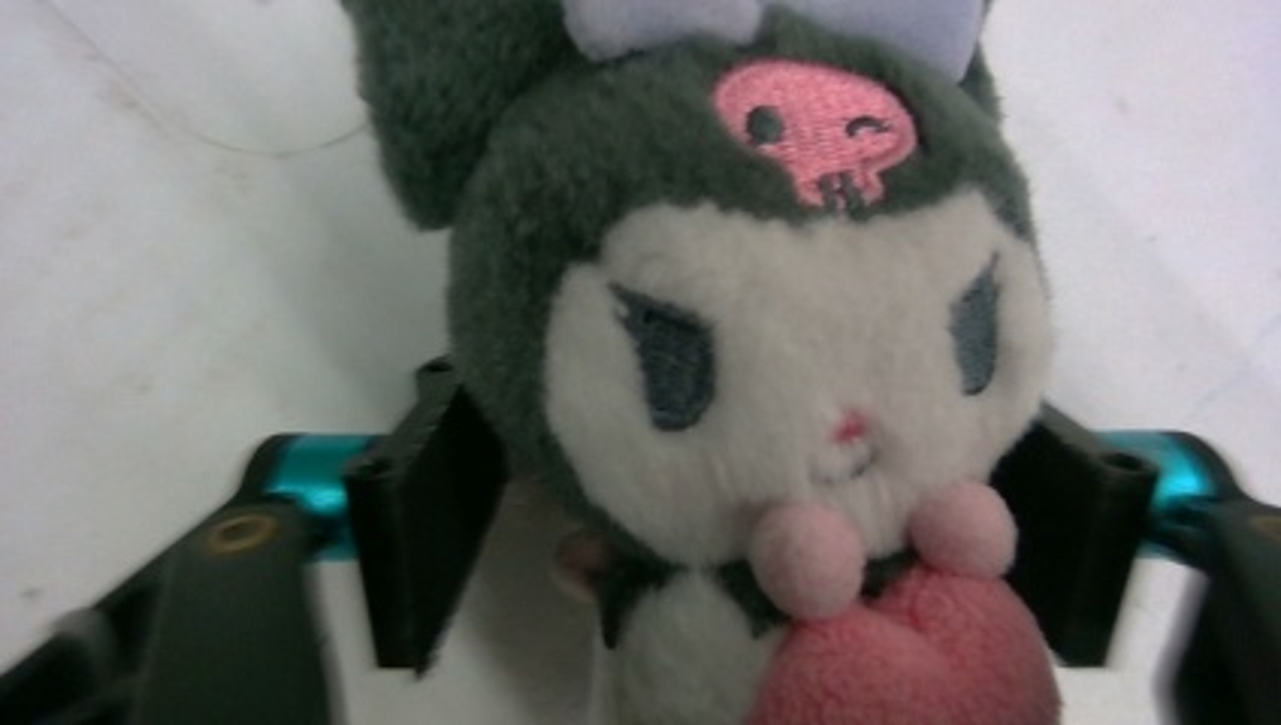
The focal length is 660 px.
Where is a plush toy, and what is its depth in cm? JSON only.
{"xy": [714, 173], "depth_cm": 5.5}
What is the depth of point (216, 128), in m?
0.10
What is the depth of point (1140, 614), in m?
0.10
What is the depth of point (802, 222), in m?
0.06
